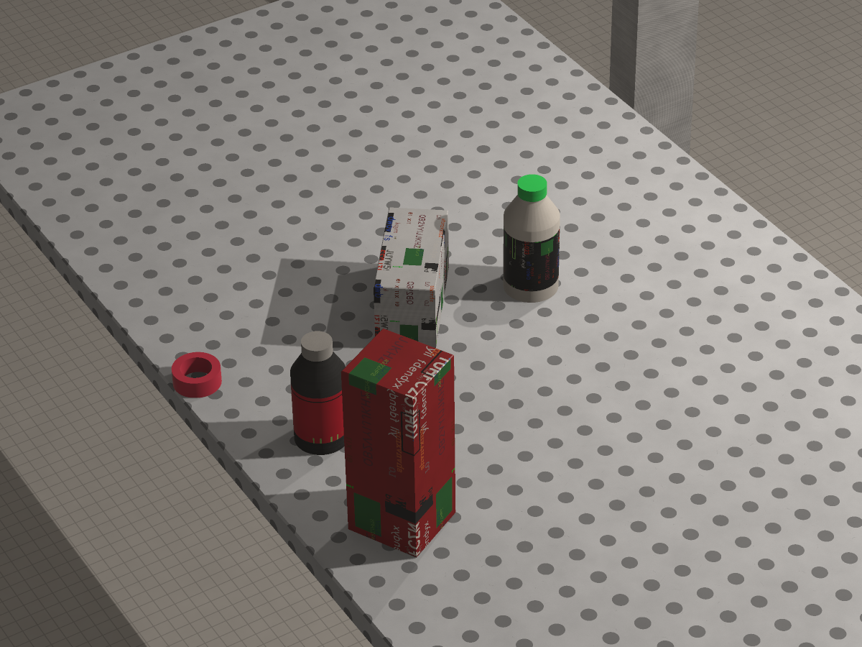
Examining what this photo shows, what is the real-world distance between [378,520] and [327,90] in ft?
2.488

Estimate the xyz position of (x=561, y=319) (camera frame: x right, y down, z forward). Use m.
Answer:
(0.134, -0.004, 2.700)

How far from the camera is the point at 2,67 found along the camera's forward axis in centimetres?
444.5

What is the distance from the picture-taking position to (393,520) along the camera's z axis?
7.927 feet

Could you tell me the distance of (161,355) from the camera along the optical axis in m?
2.663

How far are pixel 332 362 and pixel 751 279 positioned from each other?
0.507m

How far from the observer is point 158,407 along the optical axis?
12.325 ft

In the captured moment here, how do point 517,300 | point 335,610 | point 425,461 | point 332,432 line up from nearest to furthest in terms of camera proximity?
point 425,461, point 332,432, point 517,300, point 335,610

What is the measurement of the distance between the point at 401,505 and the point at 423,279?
315 mm

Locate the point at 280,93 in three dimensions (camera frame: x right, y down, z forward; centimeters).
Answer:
(-17.4, -26.5, 302.8)

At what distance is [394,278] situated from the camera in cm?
263.3

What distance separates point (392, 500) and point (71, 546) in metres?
1.228

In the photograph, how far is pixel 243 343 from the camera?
2676mm

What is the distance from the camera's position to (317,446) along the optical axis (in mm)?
2536

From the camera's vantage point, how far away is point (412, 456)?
235.0 centimetres

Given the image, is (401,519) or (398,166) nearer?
(401,519)

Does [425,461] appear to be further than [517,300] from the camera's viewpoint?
No

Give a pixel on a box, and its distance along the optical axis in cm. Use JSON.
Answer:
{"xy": [412, 274], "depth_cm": 263.8}
